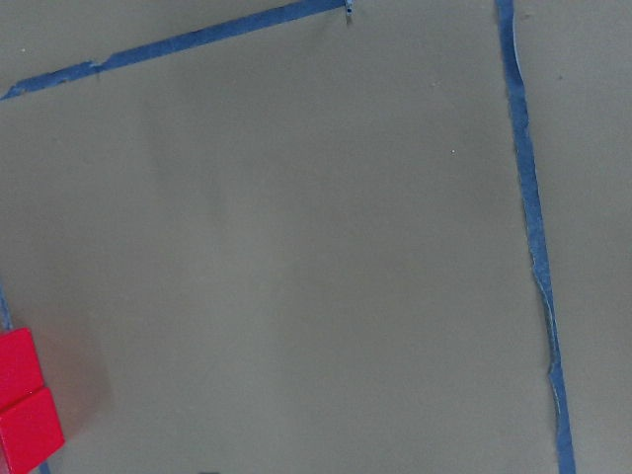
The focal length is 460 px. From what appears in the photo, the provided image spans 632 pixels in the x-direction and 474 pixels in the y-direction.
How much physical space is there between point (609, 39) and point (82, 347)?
1.363 ft

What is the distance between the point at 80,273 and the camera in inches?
13.68

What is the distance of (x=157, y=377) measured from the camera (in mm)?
346

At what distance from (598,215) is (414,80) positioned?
5.46 inches

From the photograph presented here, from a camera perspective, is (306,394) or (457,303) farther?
(306,394)

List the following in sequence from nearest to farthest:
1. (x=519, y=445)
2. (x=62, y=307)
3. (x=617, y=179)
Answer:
(x=617, y=179)
(x=519, y=445)
(x=62, y=307)

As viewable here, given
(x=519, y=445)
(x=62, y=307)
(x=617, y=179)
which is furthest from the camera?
(x=62, y=307)

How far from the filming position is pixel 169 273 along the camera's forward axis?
1.094 feet

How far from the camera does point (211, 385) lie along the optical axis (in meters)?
0.34

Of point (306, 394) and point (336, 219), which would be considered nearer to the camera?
point (336, 219)

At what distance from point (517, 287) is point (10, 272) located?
376mm

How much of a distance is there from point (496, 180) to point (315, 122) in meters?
0.12

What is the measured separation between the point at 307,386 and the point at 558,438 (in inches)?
6.62

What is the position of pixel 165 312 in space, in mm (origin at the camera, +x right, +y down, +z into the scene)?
(-112, 57, 338)

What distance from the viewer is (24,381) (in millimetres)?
350

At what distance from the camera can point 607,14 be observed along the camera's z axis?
26.0 centimetres

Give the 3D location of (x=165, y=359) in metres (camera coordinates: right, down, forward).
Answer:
(-0.114, 0.094, 0.343)

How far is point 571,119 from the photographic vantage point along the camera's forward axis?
27.1 cm

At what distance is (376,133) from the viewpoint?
0.961ft

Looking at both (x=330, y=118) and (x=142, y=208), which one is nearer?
(x=330, y=118)

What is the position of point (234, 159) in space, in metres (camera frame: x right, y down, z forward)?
(-0.057, -0.052, 0.313)

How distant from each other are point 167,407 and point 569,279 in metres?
0.30

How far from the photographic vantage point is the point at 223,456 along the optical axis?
0.34m
